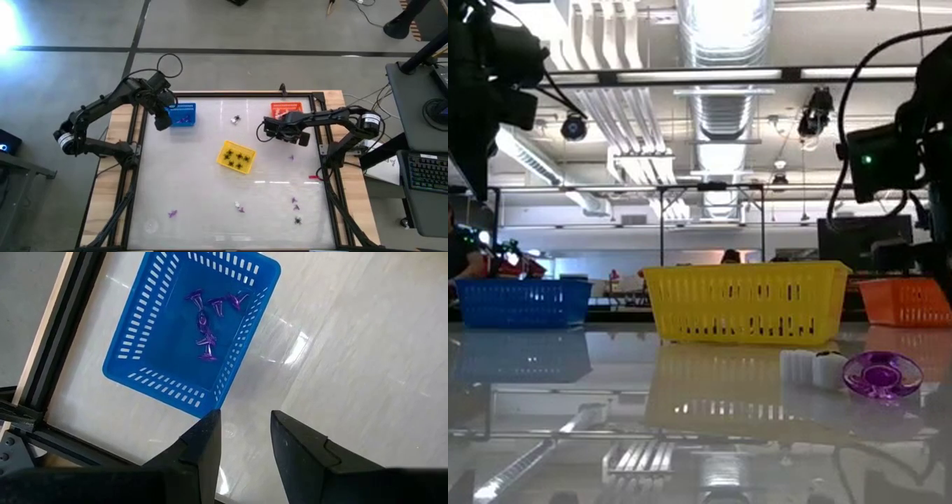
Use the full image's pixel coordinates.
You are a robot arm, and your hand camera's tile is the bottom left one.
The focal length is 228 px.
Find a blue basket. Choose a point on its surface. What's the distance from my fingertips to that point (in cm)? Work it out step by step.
Where the fingertips would meet: pixel (247, 419), depth ≈ 11.0 cm
Blue basket: pixel (192, 325), depth ≈ 24.9 cm
Forward = object depth − fingertip depth = 24.9 − 11.0 = 13.9 cm
Right of the fingertips ≈ -4.7 cm
Down from the fingertips ≈ -7.9 cm
Straight-line distance = √(forward² + right² + down²) = √(13.9² + (-4.7)² + (-7.9)²) = 16.7 cm
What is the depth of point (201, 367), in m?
0.254
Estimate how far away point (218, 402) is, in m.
0.205
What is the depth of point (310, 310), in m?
0.249
